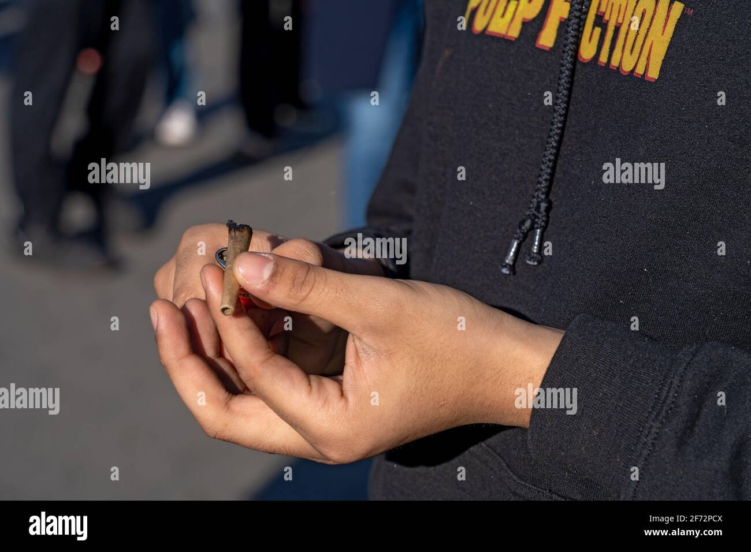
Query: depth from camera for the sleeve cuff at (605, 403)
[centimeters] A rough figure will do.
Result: Its depth is about 50 centimeters.
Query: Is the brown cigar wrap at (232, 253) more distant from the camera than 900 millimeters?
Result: no
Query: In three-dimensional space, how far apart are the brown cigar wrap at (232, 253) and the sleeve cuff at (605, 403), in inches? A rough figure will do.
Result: I'd say 7 inches.
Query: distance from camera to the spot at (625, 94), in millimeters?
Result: That's 549 millimeters.
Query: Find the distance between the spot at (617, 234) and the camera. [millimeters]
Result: The spot at (617, 234) sits about 547 millimeters away.
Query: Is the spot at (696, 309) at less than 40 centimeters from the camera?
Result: no
